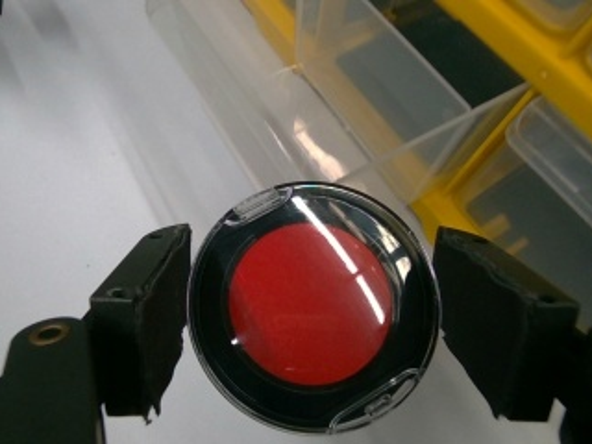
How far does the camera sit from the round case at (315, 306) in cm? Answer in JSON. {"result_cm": 8.3}
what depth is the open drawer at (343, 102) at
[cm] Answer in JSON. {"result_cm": 23.9}
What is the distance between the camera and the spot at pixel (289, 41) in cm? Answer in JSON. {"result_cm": 26.0}
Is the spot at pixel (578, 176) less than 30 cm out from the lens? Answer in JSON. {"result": true}
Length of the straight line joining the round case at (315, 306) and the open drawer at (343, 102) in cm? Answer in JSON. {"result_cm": 18.1}
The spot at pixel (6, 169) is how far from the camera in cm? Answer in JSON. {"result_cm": 23.5}
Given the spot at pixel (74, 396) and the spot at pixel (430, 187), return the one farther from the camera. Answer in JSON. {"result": "spot at pixel (430, 187)"}
